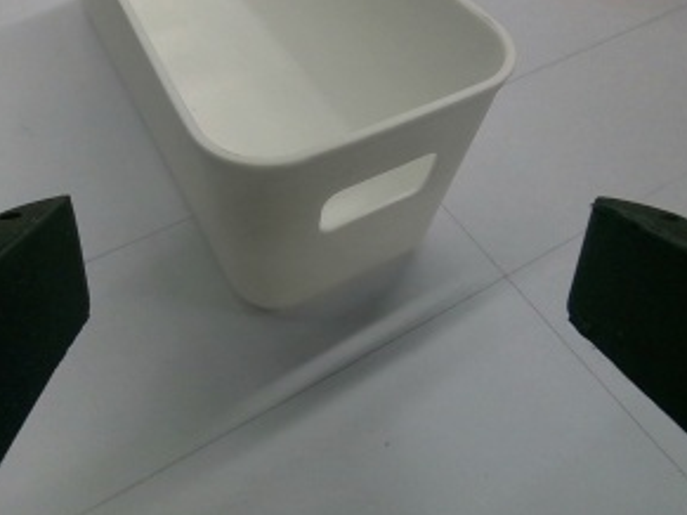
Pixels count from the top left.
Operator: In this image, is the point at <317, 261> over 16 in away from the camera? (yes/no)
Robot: no
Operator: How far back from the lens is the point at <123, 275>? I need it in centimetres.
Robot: 20.6 cm
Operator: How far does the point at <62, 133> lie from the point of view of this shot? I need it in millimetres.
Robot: 245 mm
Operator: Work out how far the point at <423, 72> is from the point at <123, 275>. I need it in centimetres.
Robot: 14.2 cm
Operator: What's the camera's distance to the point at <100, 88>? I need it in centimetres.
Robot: 26.5 cm
